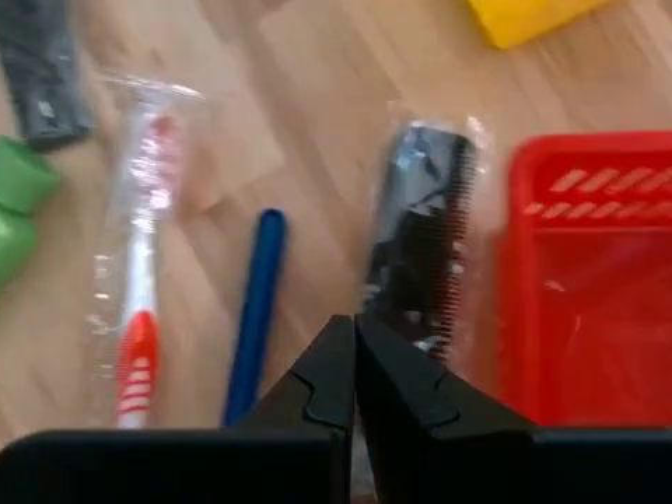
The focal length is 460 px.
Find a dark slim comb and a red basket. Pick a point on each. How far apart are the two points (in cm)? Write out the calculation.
Dark slim comb: at (416, 266), depth ≈ 14.9 cm
Red basket: at (629, 254), depth ≈ 14.6 cm
Offset in the image plane ≈ 6.9 cm
Depth offset = 14.9 - 14.6 = 0.3 cm
Total distance = sqrt(offset in the image plane^2 + depth offset^2) = sqrt(6.9^2 + 0.3^2) = 6.9 cm
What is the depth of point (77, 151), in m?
0.165
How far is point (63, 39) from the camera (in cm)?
16.8
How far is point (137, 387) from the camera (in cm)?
14.7
